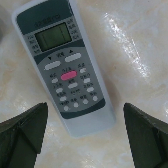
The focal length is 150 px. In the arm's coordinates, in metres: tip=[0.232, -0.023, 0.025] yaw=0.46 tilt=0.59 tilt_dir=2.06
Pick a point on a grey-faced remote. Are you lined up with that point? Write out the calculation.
Grey-faced remote: pixel (62, 70)
Going straight down, the gripper lands at: (84, 105)
Gap right in the picture ≈ -0.019 m
Gap up in the picture ≈ 0.036 m
Picture right, in the arm's axes = (cos(yaw), sin(yaw)) = (cos(0.46), sin(0.46)) = (0.896, 0.444)
Picture up, in the arm's axes = (-sin(yaw), cos(yaw)) = (-0.444, 0.896)
Move = gap right × picture right + gap up × picture up = -0.019 × (0.896, 0.444) + 0.036 × (-0.444, 0.896) = (-0.033, 0.024) m
Goal = tip + move = (0.232, -0.023) + (-0.033, 0.024) = (0.199, 0.001) m
Distance to move = √((-0.033)² + 0.024²) = 0.041 m
Lined up (within 0.02 m)? 0.041 ≥ 0.02, so no
